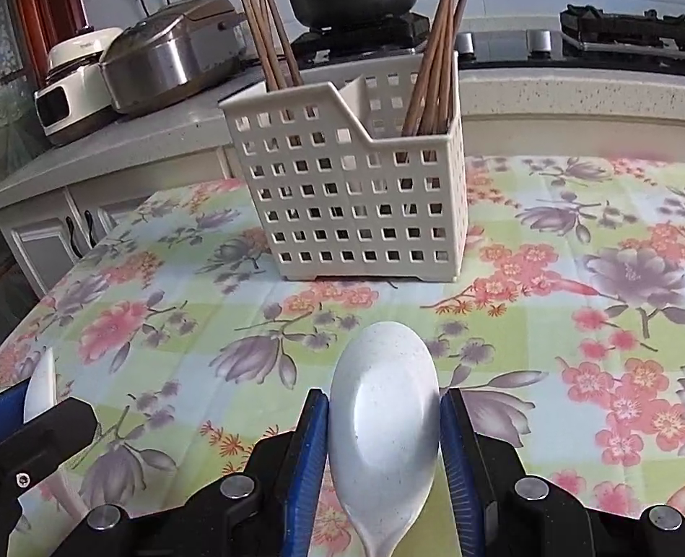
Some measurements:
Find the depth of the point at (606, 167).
It's about 41.0 centimetres away.

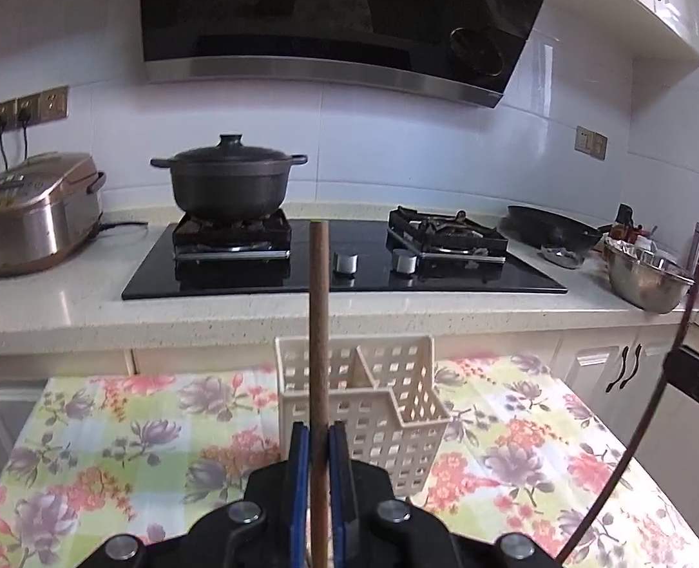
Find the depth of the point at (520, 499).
It's about 35.6 centimetres away.

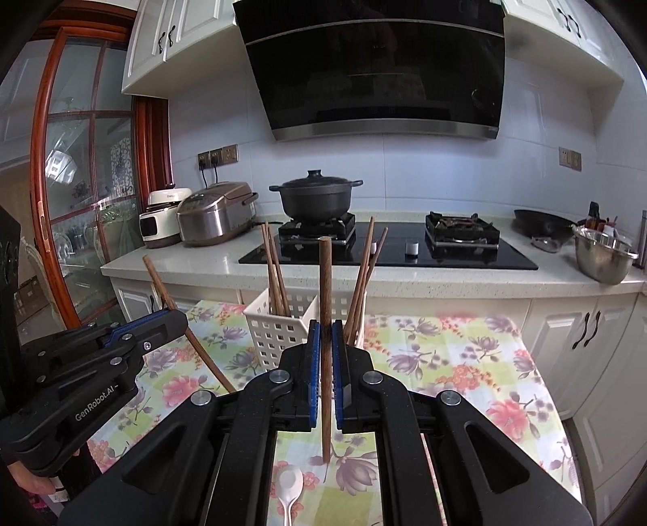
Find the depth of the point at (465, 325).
It's about 46.2 centimetres away.

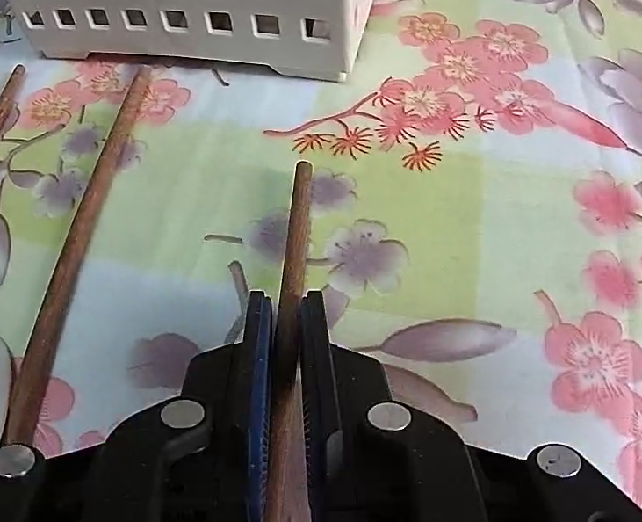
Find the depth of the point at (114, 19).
It's about 17.2 centimetres away.

